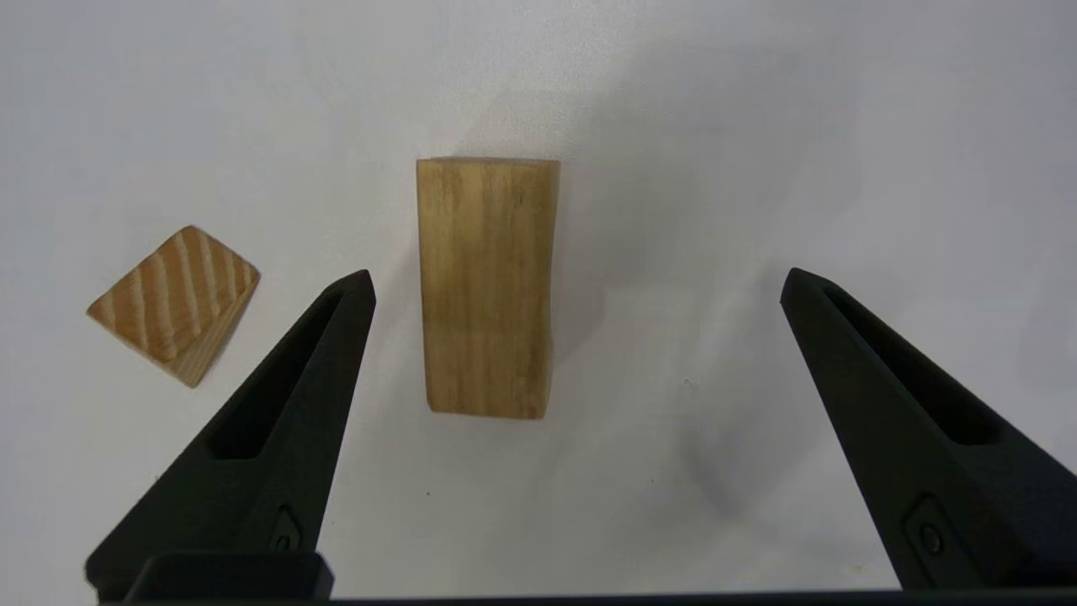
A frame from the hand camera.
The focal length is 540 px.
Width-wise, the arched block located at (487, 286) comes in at 0.030 m.
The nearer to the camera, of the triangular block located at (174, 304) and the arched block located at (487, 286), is the arched block.
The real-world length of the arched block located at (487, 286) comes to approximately 0.060 m.
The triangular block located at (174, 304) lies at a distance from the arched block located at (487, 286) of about 0.090 m.
